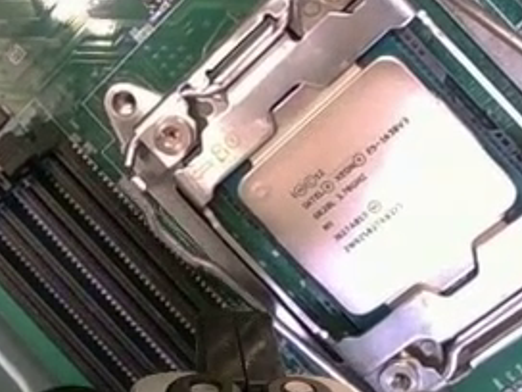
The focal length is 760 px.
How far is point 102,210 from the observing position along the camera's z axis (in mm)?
168

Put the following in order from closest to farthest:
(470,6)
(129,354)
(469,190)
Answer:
(470,6) < (469,190) < (129,354)

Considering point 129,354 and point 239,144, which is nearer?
point 239,144

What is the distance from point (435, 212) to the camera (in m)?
0.15

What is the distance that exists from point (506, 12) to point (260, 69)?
0.05 meters

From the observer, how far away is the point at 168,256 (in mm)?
169

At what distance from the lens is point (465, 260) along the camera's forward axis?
0.15m

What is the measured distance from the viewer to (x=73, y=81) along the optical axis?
0.533 feet

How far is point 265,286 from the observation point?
16.6 centimetres

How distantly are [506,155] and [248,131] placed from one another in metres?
0.05

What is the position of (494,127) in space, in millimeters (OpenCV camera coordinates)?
(44, -13, 147)

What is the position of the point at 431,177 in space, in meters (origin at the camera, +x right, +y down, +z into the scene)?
(0.032, -0.004, 0.149)

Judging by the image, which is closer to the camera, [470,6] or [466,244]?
[470,6]

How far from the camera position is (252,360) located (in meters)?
0.13

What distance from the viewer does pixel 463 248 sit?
0.501 feet

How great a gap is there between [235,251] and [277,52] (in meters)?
0.04

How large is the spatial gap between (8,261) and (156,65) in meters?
0.06

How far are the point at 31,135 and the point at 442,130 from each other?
0.08m

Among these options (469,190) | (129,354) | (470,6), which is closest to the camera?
(470,6)

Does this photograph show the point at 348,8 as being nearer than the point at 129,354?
Yes

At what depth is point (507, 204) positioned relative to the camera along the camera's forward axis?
14.9 centimetres

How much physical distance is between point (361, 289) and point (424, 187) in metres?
0.03

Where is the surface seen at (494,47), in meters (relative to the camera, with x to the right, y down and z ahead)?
(0.043, -0.028, 0.145)
